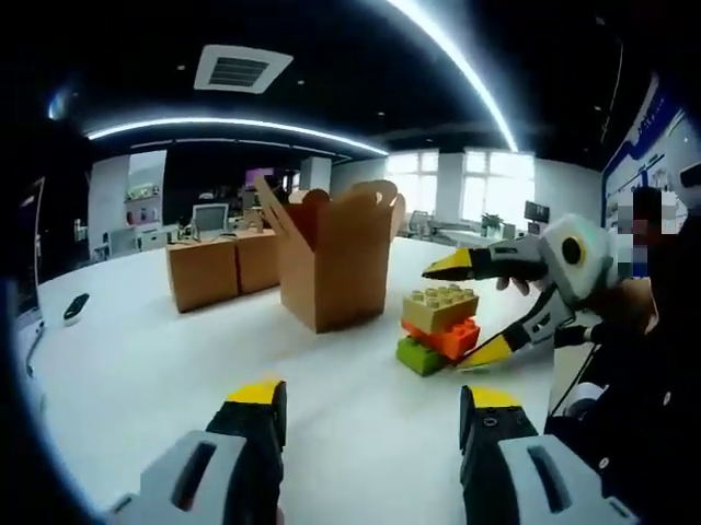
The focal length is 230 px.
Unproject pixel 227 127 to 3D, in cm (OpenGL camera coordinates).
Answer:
(-277.6, 300.9, -317.2)

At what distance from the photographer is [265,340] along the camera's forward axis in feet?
0.67

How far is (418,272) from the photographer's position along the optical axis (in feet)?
1.59

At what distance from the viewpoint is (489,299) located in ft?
1.15

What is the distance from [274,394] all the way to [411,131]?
4964 millimetres

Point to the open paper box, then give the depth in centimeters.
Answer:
[337,257], 21.4 centimeters

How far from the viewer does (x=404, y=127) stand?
148.37 inches

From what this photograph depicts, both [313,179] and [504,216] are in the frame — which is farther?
[313,179]

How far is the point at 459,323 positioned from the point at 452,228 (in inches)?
188.42

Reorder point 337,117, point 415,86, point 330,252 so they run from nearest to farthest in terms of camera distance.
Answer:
point 330,252 → point 415,86 → point 337,117

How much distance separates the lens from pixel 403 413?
0.438 ft

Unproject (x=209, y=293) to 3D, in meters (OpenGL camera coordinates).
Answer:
(-0.213, -0.018, -0.257)

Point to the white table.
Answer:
(144,383)

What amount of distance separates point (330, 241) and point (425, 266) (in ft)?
1.28

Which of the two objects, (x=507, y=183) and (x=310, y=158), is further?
(x=310, y=158)

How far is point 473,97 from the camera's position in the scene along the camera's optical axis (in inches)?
86.95

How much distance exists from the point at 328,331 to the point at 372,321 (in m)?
0.06

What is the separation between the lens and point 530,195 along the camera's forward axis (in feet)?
11.19

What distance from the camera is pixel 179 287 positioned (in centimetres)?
21.8
